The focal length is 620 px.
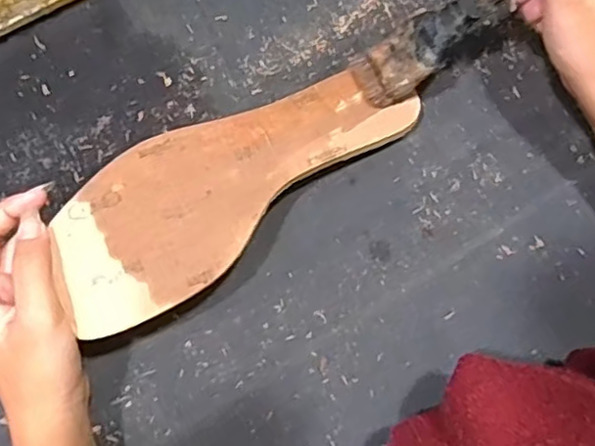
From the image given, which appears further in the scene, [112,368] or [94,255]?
[112,368]

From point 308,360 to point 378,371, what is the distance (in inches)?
1.61

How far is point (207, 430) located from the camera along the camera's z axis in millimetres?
375

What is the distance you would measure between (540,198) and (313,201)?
14.5cm

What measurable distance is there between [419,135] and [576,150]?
102 millimetres

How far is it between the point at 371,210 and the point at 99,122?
7.96 inches

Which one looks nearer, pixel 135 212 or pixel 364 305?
pixel 135 212

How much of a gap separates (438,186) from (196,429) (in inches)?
8.08

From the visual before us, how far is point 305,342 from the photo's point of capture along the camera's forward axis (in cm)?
38.1

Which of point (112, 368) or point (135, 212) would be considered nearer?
point (135, 212)

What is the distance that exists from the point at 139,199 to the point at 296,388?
143mm

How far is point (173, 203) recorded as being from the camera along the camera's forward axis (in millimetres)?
343

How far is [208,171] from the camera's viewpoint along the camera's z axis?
35.2 cm

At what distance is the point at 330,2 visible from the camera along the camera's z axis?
44.7 centimetres

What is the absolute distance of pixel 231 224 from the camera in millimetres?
348

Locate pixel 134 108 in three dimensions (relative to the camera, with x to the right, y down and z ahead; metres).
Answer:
(-0.116, -0.083, 0.435)

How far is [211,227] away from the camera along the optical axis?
0.345 metres

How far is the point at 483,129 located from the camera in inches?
15.69

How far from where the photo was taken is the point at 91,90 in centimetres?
43.1

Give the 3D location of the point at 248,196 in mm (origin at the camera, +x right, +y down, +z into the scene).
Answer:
(-28, -17, 353)

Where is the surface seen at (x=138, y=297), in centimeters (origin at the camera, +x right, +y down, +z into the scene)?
(-8.2, 3.7, 32.9)
